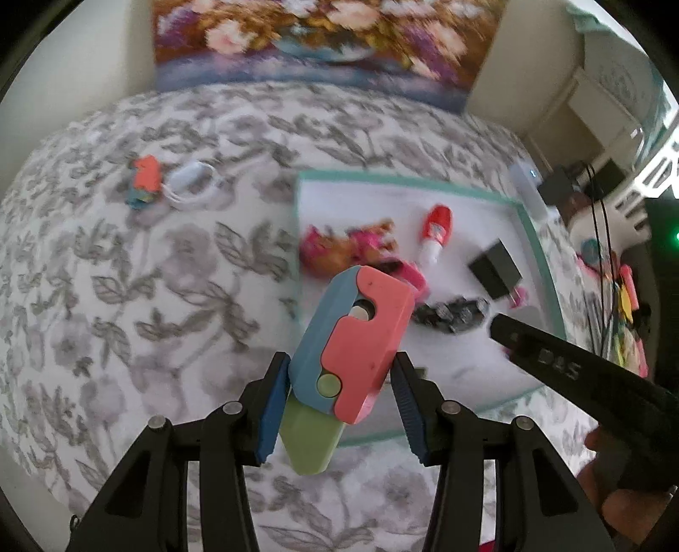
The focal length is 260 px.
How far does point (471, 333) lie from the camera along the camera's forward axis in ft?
0.738

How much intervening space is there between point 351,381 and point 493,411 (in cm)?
19.5

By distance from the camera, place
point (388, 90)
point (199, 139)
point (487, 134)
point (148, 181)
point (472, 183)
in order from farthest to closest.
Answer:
point (487, 134) > point (388, 90) > point (472, 183) > point (199, 139) > point (148, 181)

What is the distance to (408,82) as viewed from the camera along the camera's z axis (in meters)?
0.336

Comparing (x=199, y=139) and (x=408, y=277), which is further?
(x=199, y=139)

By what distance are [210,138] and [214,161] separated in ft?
0.167

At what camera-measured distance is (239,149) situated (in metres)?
0.260

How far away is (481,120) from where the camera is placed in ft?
1.325

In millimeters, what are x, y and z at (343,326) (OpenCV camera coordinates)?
(2, 15, 109)

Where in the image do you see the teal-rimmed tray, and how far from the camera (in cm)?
(544, 272), 24.9 cm

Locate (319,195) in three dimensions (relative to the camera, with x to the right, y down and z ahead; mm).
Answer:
(-19, -97, 249)

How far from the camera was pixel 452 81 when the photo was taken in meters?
0.322

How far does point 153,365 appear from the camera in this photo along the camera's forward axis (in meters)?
0.171

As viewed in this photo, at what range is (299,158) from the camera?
0.266m

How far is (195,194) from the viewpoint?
0.756 feet

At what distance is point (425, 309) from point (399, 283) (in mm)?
93

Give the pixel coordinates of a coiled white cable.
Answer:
(193, 187)

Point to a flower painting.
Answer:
(322, 38)

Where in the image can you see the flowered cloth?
(127, 297)

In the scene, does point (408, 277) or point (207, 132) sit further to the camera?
point (207, 132)

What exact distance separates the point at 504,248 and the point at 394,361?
0.208 metres
